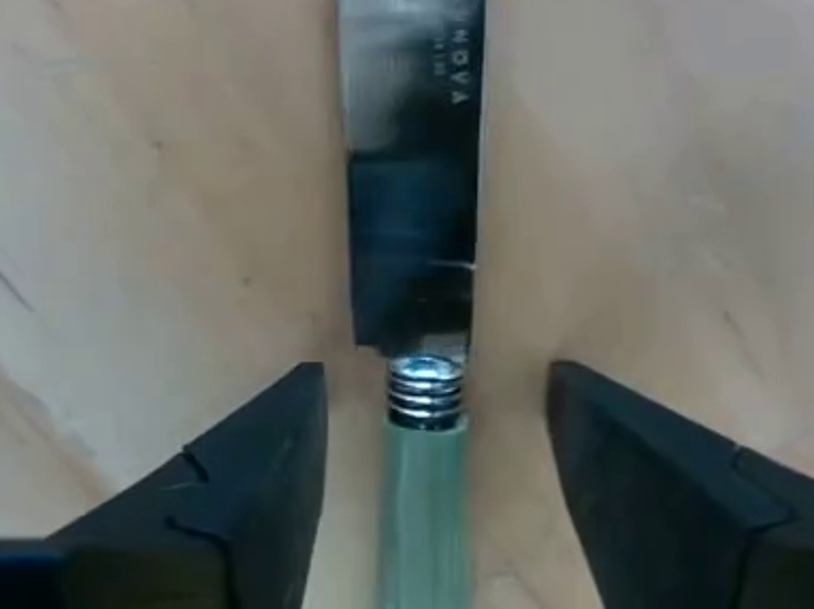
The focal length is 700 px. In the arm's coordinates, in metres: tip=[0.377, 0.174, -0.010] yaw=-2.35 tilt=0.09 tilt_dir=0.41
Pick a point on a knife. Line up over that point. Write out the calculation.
Knife: at (414, 182)
Spot straight below the gripper: (454, 399)
Error right in the picture: about -0.006 m
Error up in the picture: about 0.036 m
Picture right, in the arm's axes = (cos(yaw), sin(yaw)) = (cos(-2.35), sin(-2.35)) = (-0.703, -0.711)
Picture up, in the arm's axes = (-sin(yaw), cos(yaw)) = (0.711, -0.703)
Move = error right * picture right + error up * picture up = -0.006 * (-0.703, -0.711) + 0.036 * (0.711, -0.703) = (0.030, -0.021) m
New position = tip + move = (0.377, 0.174) + (0.030, -0.021) = (0.407, 0.153) m
Length of the move = sqrt(0.030^2 + (-0.021)^2) = 0.037 m
Lined up already (within 0.02 m)? 0.037 >= 0.02, so no
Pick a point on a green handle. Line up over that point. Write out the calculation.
Green handle: at (425, 544)
Spot straight below the gripper: (454, 399)
Error right in the picture: about -0.004 m
Error up in the picture: about -0.019 m
Picture right, in the arm's axes = (cos(yaw), sin(yaw)) = (cos(-2.35), sin(-2.35)) = (-0.703, -0.711)
Picture up, in the arm's axes = (-sin(yaw), cos(yaw)) = (0.711, -0.703)
Move = error right * picture right + error up * picture up = -0.004 * (-0.703, -0.711) + (-0.019) * (0.711, -0.703) = (-0.011, 0.016) m
New position = tip + move = (0.377, 0.174) + (-0.011, 0.016) = (0.366, 0.190) m
Length of the move = sqrt((-0.011)^2 + 0.016^2) = 0.019 m
Lined up already (within 0.02 m)? 0.019 < 0.02, so yes
